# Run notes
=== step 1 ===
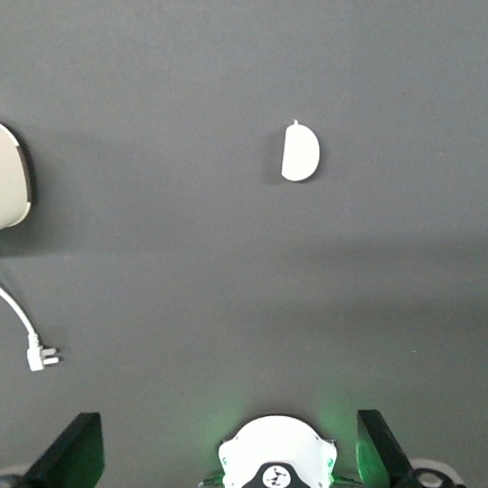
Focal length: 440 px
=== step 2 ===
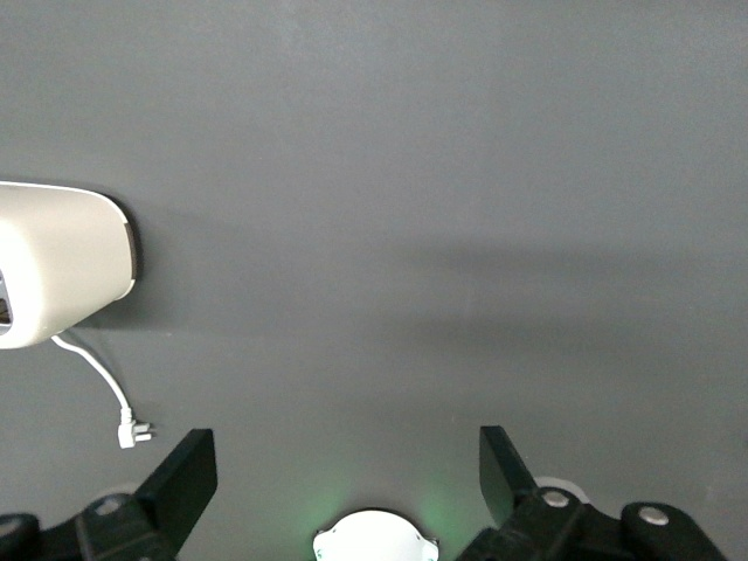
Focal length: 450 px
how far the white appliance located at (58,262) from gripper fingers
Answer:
roughly 39.5 cm
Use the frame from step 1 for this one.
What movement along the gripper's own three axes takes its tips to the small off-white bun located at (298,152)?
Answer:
right: 5.6 cm, up: 17.4 cm, forward: 36.0 cm
